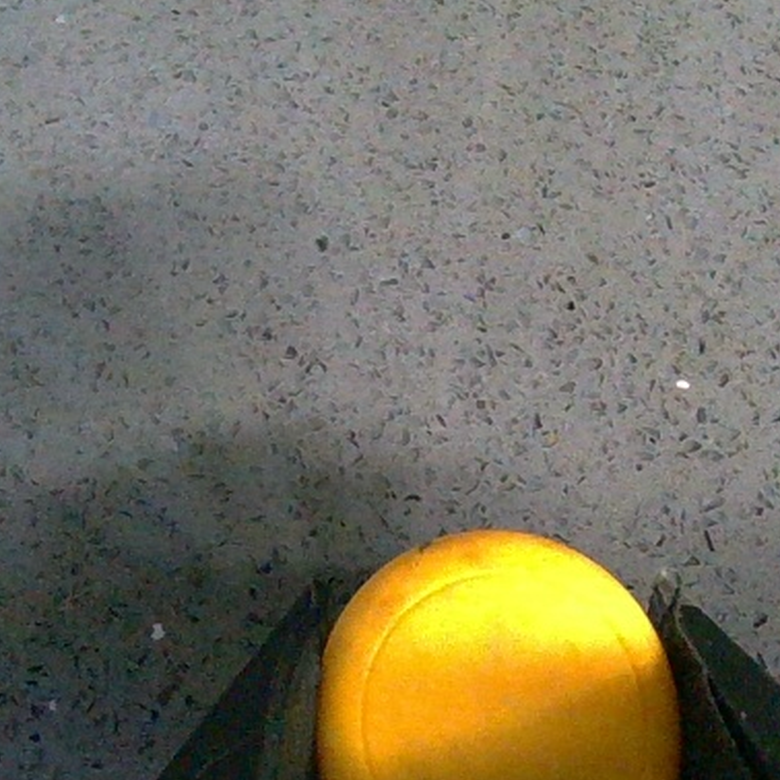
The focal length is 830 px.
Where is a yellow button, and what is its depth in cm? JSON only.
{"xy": [500, 729], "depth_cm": 8.1}
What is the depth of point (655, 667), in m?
0.09
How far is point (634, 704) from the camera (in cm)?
8.3
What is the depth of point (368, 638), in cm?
8.4
